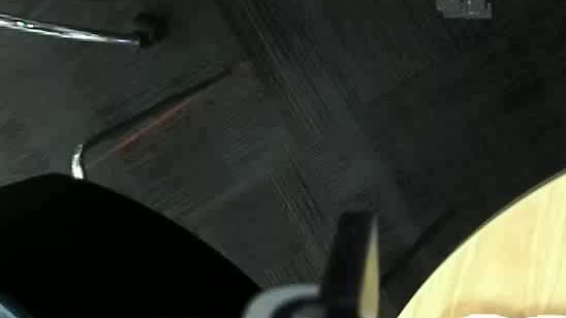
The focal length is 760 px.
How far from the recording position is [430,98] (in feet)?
4.442

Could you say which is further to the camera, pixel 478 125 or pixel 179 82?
pixel 179 82

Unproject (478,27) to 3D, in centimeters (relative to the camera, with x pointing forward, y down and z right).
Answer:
(129.8, -23.3, 34.3)

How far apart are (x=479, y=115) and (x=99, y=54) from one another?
30.32 inches

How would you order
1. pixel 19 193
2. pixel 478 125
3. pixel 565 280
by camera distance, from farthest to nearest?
pixel 478 125 > pixel 19 193 > pixel 565 280

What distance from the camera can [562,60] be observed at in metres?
1.250

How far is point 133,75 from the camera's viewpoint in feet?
5.207

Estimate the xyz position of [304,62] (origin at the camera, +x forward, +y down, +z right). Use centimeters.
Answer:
(143.8, -18.1, 4.2)

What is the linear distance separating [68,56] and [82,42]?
0.043 metres

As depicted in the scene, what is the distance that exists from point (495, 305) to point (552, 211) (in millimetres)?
98

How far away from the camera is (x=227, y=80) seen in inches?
59.27

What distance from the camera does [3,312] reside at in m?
0.811

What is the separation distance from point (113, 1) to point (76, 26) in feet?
0.333

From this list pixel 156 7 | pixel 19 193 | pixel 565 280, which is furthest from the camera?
pixel 156 7

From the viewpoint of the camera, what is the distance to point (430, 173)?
137.8cm

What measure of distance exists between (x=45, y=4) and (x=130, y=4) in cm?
19.0

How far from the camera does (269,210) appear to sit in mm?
1521

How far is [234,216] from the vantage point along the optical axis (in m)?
1.553

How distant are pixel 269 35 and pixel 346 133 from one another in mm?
235

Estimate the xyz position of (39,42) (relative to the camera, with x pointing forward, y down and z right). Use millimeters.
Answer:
(1658, -235, -477)

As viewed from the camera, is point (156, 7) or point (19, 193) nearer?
point (19, 193)

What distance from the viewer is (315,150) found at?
1459 millimetres
